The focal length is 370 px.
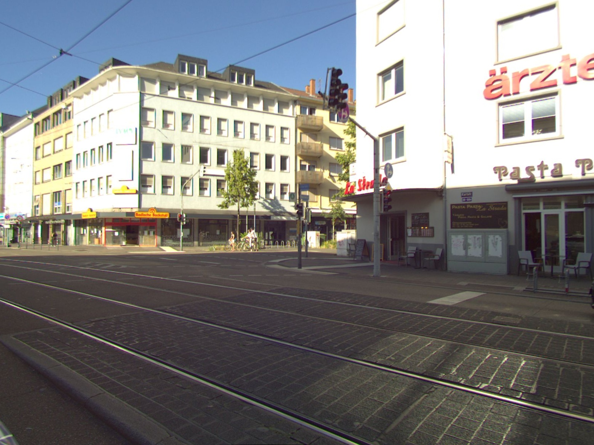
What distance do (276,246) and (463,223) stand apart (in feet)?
87.0

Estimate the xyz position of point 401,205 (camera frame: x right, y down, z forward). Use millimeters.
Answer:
(4791, -770, 17605)

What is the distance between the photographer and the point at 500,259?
14.0 m

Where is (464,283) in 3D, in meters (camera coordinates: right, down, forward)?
(5.28, 1.88, 12.16)

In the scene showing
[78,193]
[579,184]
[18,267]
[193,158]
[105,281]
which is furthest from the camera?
[78,193]

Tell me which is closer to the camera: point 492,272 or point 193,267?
point 492,272

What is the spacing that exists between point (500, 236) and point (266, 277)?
341 inches

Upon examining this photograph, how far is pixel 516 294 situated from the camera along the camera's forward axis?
34.2 feet

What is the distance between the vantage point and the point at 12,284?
968cm

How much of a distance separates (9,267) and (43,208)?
1453 inches

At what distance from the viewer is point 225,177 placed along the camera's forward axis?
35399 mm

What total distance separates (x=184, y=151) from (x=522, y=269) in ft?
105

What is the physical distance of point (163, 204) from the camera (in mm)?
34270

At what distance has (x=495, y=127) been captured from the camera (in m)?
14.8

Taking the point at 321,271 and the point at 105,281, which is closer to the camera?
the point at 105,281

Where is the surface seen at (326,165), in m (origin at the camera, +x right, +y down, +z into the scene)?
(3.34, -6.41, 43.49)

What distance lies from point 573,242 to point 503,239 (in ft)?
6.64

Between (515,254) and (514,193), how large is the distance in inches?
86.5

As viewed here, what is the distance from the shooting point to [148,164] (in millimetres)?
33663

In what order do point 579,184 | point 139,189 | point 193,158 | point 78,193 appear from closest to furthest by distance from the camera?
1. point 579,184
2. point 139,189
3. point 193,158
4. point 78,193

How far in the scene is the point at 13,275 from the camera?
1176cm

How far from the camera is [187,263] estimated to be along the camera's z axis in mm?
17739

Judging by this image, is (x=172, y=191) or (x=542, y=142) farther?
(x=172, y=191)
